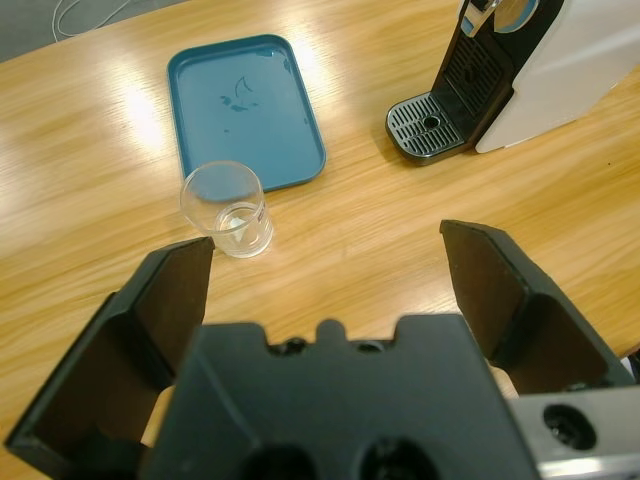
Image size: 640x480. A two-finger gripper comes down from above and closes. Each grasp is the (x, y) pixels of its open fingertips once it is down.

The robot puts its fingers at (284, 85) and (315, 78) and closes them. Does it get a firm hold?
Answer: Yes

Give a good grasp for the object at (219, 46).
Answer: [[296, 104], [316, 100]]

